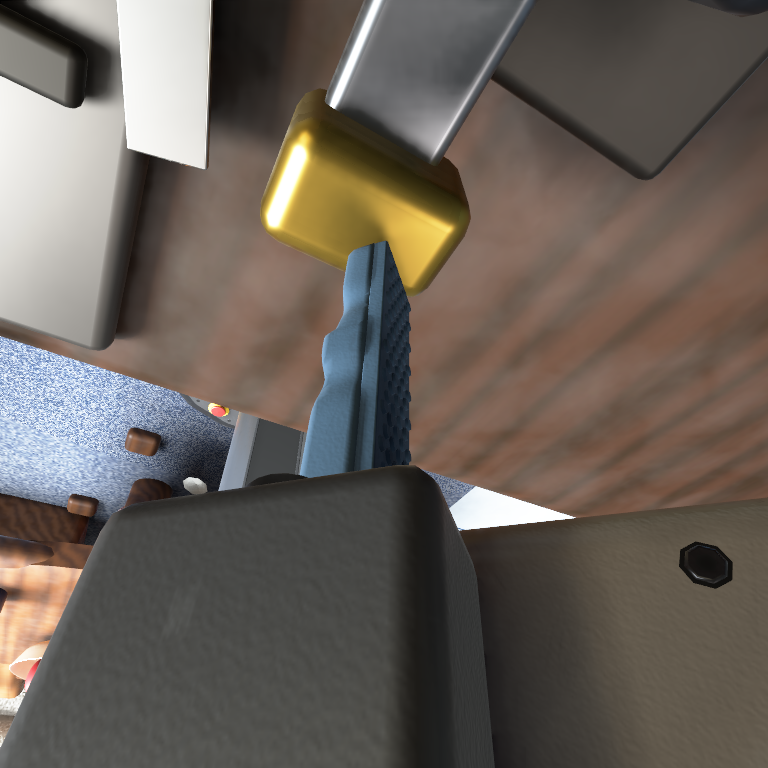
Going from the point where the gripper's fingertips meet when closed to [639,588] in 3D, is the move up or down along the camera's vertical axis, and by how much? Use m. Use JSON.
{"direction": "down", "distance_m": 0.050}

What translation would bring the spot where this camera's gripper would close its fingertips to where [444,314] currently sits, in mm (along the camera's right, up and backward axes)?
(27, 5, -119)

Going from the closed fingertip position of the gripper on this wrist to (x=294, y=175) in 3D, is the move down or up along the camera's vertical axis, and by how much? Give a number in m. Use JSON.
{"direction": "up", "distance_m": 0.020}

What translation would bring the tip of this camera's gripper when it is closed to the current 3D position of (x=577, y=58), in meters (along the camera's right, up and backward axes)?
(0.055, 0.070, -0.016)

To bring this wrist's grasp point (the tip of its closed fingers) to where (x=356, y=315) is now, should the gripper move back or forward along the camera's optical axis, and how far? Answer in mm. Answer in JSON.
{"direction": "back", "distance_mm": 26}

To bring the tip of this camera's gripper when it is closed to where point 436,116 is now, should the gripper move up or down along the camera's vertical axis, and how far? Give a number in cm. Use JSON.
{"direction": "up", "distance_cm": 3.9}

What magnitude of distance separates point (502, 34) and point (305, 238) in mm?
67

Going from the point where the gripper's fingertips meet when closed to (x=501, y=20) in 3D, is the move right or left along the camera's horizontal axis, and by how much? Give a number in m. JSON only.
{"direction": "right", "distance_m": 0.022}

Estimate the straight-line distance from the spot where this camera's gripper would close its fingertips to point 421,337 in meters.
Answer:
0.13

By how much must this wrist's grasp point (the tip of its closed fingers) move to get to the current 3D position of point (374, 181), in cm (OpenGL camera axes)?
(-0.7, 1.9, 1.4)

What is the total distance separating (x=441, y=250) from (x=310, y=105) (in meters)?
0.05

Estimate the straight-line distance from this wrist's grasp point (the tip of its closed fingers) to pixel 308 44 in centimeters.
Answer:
10.0

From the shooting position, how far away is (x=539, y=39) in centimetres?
14.5

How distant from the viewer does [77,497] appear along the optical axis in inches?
70.03

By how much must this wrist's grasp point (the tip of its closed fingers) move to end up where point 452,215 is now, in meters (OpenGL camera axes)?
(0.013, 0.013, 0.006)

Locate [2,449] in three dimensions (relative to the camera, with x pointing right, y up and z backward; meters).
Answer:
(-1.261, -0.216, -1.593)

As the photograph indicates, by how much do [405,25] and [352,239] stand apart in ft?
0.16

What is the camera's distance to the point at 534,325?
258mm

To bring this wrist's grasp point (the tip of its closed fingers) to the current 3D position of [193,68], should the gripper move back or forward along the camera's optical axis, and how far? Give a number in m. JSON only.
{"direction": "forward", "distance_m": 0.024}

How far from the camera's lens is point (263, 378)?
28.3cm
